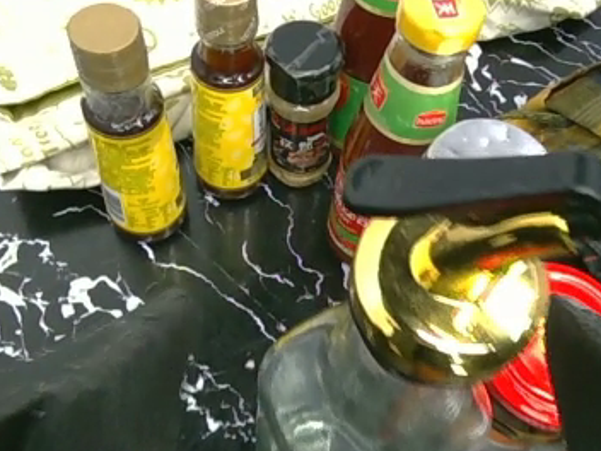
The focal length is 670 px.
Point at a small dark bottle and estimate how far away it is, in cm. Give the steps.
Location: (122, 96)
Edge pixels: (89, 131), (164, 114)
Apparent span = sqrt((164 - 89)**2 + (131 - 114)**2) = 77 px
Physical span ~ 3.4 cm
Depth = focal length * physical span / apparent span = 670 * 3.4 / 77 = 29.6 cm
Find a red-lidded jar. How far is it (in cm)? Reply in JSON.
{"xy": [526, 421], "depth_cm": 24.6}
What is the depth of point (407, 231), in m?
0.111
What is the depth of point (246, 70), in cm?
32.3
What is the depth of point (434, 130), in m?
0.292
